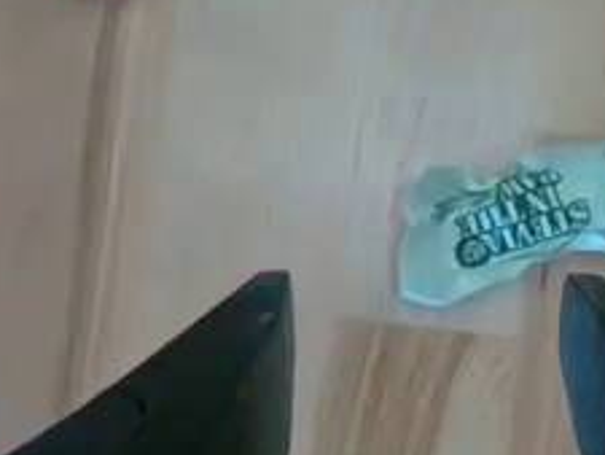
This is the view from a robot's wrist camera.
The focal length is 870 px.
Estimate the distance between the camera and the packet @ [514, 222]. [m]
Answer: Its depth is about 0.19 meters.
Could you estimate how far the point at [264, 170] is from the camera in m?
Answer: Close to 0.20 meters.
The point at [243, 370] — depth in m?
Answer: I'd estimate 0.08 meters.
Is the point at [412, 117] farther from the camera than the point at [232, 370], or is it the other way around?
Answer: That would be the point at [412, 117].
